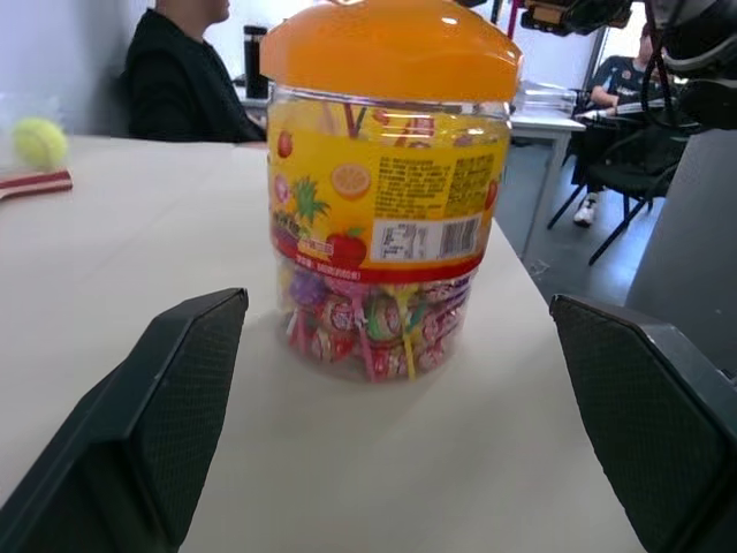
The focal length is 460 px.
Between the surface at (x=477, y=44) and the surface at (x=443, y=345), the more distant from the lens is the surface at (x=443, y=345).
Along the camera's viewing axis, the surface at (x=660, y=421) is seven centimetres out.
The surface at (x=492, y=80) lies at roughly nineteen centimetres from the camera.
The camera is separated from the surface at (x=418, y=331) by twenty-five centimetres.
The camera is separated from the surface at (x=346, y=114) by nineteen centimetres.
